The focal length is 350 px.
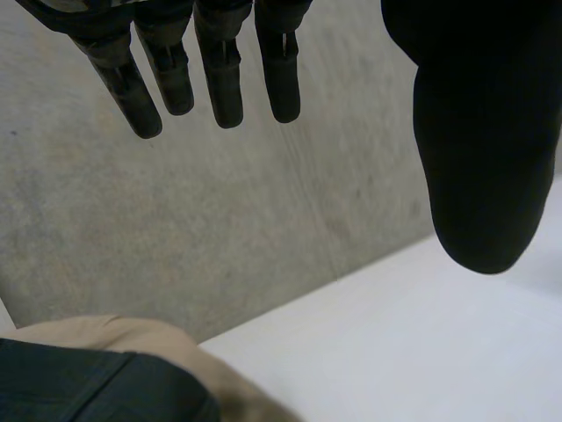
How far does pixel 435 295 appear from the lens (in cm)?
48.0

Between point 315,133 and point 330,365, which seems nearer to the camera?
point 330,365

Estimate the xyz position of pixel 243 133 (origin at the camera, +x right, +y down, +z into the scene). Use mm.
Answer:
(-72, -153, 652)

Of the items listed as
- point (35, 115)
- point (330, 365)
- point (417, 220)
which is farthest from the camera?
point (417, 220)

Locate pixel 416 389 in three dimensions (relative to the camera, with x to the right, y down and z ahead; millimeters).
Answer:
(131, 171, 332)

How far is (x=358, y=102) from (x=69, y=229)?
592 millimetres

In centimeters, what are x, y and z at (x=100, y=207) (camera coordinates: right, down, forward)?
(-31.9, -1.1, 60.4)

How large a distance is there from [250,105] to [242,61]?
0.266 ft

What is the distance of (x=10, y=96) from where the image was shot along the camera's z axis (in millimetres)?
563

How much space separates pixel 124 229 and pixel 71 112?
0.714 ft

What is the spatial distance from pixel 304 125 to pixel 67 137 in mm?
424

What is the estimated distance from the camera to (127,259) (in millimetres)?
619

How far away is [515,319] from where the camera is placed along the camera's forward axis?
0.37 metres

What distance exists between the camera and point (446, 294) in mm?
471

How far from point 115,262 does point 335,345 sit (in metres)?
0.41

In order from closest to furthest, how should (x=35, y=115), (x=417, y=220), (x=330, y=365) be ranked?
(x=330, y=365) < (x=35, y=115) < (x=417, y=220)

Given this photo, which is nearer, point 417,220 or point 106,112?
point 106,112

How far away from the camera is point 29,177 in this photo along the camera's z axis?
1.891 feet

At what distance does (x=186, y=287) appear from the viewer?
644 mm

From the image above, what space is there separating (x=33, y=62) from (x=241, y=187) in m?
0.40

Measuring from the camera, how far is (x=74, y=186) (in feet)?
1.94

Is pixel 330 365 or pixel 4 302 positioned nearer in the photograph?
pixel 330 365

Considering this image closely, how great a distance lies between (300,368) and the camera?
1.452 ft
